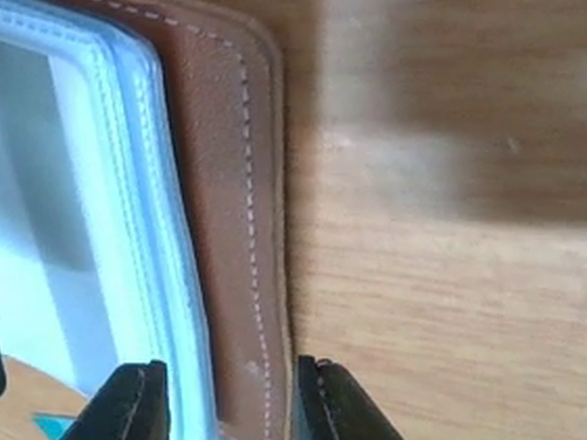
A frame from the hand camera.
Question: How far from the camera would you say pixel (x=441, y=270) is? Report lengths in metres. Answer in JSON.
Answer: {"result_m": 0.112}

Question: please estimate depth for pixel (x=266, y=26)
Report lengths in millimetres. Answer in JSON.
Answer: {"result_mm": 98}

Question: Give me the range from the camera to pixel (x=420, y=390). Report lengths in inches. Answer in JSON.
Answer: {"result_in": 5.2}

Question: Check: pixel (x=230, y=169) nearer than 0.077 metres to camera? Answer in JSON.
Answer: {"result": false}

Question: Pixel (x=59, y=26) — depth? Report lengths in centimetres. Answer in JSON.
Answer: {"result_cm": 10.0}

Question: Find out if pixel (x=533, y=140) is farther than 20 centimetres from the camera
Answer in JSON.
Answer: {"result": false}

